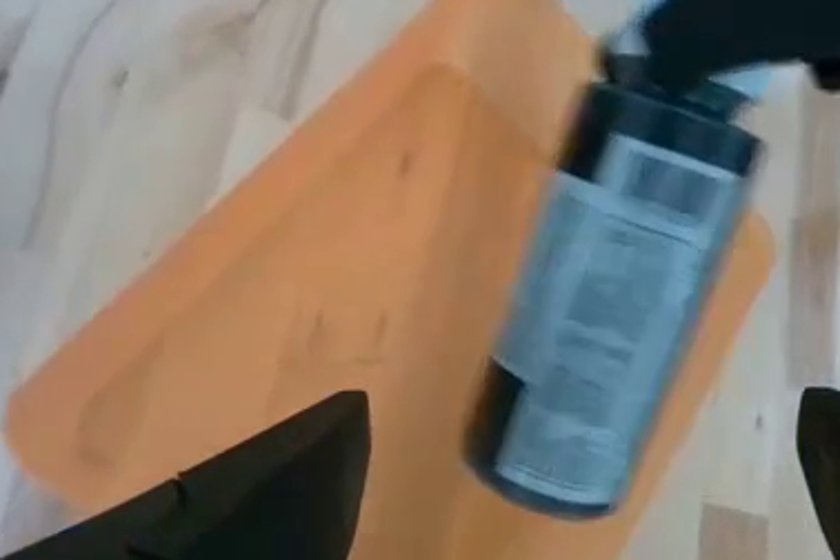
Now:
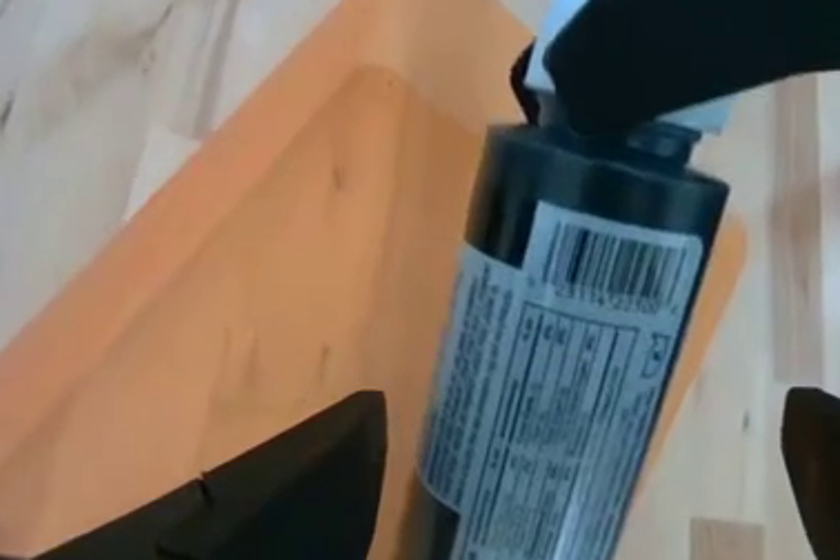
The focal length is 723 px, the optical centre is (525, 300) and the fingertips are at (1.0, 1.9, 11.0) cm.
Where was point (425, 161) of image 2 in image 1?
[484, 155]
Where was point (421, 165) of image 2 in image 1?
[479, 159]
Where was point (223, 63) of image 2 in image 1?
[310, 51]
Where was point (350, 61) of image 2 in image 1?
[427, 58]
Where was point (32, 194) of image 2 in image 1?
[139, 154]
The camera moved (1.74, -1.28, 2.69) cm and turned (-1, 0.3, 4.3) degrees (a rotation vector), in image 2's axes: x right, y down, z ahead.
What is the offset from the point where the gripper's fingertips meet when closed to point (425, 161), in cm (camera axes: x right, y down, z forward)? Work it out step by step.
In image 1: (484, 155)
Lens distortion: small
Corrected for the turn = (484, 155) rotated by (1, -0.3, -4.3) degrees = (469, 145)
Shift in x = 469 − 425 = 44 px
Pixels from centre = 469 − 525 = -56 px
Depth = (focal length × move right − pixels from centre × move ahead) ÷ shift = (723 × 1.74 − (-56) × 2.69) ÷ 44 = (1258.02 − (-150.64)) ÷ 44 = 1408.66 ÷ 44 = 32.0 cm
Right of the camera = (x − centre x) × depth ÷ focal length = (425 − 525) × 32.0 ÷ 723 = -4.4 cm
Down from the camera = (y − centre y) × depth ÷ focal length = (161 − 300) × 32.0 ÷ 723 = -6.2 cm
Offset = (right, down, depth) − fingertips = (-4.4, -6.2, 32.0) − (1.0, 1.9, 11.0) = (-5.4, -8.1, 21.0) cm
Would closing now pinch that exact spot? no
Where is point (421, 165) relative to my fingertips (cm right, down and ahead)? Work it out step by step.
In image 1: (479, 159)
Lens distortion: small
Corrected for the turn = (479, 159) rotated by (1, -0.3, -4.3) degrees = (464, 150)
Shift in x = 464 − 421 = 43 px
Pixels from centre = 464 − 525 = -61 px
Depth = (focal length × move right − pixels from centre × move ahead) ÷ shift = (723 × 1.74 − (-61) × 2.69) ÷ 43 = (1258.02 − (-164.09)) ÷ 43 = 1422.11 ÷ 43 = 33.1 cm
Right of the camera = (x − centre x) × depth ÷ focal length = (421 − 525) × 33.1 ÷ 723 = -4.8 cm
Down from the camera = (y − centre y) × depth ÷ focal length = (165 − 300) × 33.1 ÷ 723 = -6.2 cm
Offset = (right, down, depth) − fingertips = (-4.8, -6.2, 33.1) − (1.0, 1.9, 11.0) = (-5.8, -8.1, 22.1) cm
Would closing now pinch that exact spot? no
